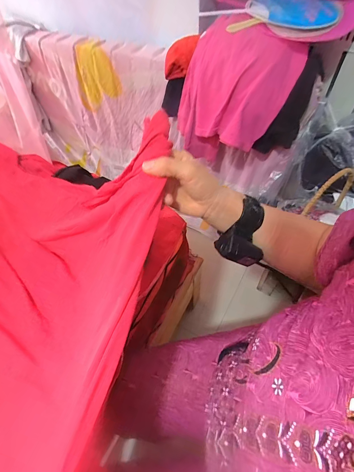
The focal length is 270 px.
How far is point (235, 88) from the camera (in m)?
0.636
